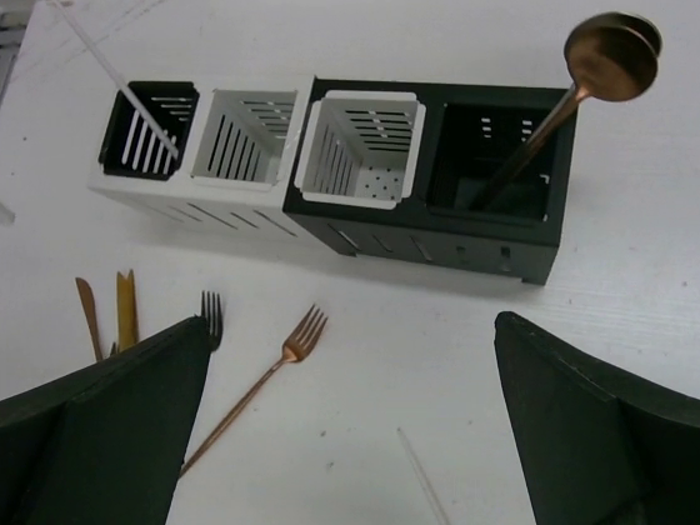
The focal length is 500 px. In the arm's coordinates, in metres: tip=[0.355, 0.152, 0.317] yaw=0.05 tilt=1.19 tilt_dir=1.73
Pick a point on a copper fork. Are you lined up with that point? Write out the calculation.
Copper fork: pixel (298, 345)
Spot straight below the gripper: (456, 382)
Offset right in the picture ≈ -0.142 m
Offset up in the picture ≈ 0.036 m
Picture right, in the arm's axes = (cos(yaw), sin(yaw)) = (cos(0.05), sin(0.05)) = (0.999, 0.050)
Picture up, in the arm's axes = (-sin(yaw), cos(yaw)) = (-0.050, 0.999)
Move = offset right × picture right + offset up × picture up = -0.142 × (0.999, 0.050) + 0.036 × (-0.050, 0.999) = (-0.144, 0.029) m
New position = tip + move = (0.355, 0.152) + (-0.144, 0.029) = (0.211, 0.181) m
Distance to move = √((-0.144)² + 0.029²) = 0.147 m
Lined up (within 0.02 m)? 0.147 ≥ 0.02, so no
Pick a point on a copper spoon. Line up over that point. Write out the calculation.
Copper spoon: pixel (611, 51)
Spot straight below the gripper: (456, 382)
Offset right in the picture ≈ 0.112 m
Offset up in the picture ≈ 0.157 m
Picture right, in the arm's axes = (cos(yaw), sin(yaw)) = (cos(0.05), sin(0.05)) = (0.999, 0.050)
Picture up, in the arm's axes = (-sin(yaw), cos(yaw)) = (-0.050, 0.999)
Move = offset right × picture right + offset up × picture up = 0.112 × (0.999, 0.050) + 0.157 × (-0.050, 0.999) = (0.104, 0.162) m
New position = tip + move = (0.355, 0.152) + (0.104, 0.162) = (0.459, 0.314) m
Distance to move = √(0.104² + 0.162²) = 0.193 m
Lined up to begin with (within 0.02 m)? 0.193 ≥ 0.02, so no
